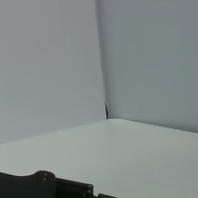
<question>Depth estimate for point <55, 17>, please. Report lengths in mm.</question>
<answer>Looks like 966mm.</answer>
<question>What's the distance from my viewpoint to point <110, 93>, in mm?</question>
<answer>I'd say 1029mm.</answer>
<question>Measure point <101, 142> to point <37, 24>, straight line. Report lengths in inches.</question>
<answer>About 9.3in.</answer>
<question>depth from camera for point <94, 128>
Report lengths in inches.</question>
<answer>I'd say 38.2in.</answer>
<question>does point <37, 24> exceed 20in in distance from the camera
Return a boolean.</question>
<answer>True</answer>
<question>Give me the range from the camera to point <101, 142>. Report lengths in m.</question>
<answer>Around 0.865m.</answer>
